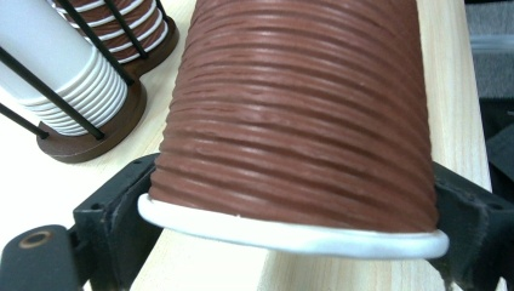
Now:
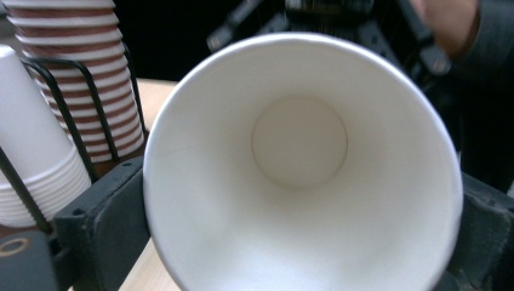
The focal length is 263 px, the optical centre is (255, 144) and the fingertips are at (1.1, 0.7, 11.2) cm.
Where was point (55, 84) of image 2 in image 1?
out of view
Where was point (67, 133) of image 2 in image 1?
[82, 34]
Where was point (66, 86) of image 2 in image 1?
out of view
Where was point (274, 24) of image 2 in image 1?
out of view
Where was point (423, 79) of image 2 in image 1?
out of view
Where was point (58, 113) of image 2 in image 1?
[63, 11]
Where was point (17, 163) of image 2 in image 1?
[41, 73]
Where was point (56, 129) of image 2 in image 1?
[68, 30]
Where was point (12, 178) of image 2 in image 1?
[43, 90]
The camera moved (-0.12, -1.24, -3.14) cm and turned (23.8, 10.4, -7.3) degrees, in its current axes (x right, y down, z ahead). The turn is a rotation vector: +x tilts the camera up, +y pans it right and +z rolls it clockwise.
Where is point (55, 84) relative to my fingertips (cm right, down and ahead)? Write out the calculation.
In image 1: out of view, so can't triangulate
Estimated depth ~ 21.5 cm
Right of the camera ~ -16.6 cm
Down from the camera ~ -5.0 cm
From the fingertips = (right, down, depth) - fingertips = (-16.6, -5.0, 21.5) - (1.1, 0.7, 11.2) = (-17.7, -5.7, 10.3) cm
Between the fingers? no
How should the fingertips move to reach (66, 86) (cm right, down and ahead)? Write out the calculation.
In image 1: out of view, so can't triangulate
Estimated depth ~ 24.5 cm
Right of the camera ~ -17.9 cm
Down from the camera ~ -5.5 cm
From the fingertips = (right, down, depth) - fingertips = (-17.9, -5.5, 24.5) - (1.1, 0.7, 11.2) = (-19.0, -6.2, 13.3) cm
Between the fingers? no
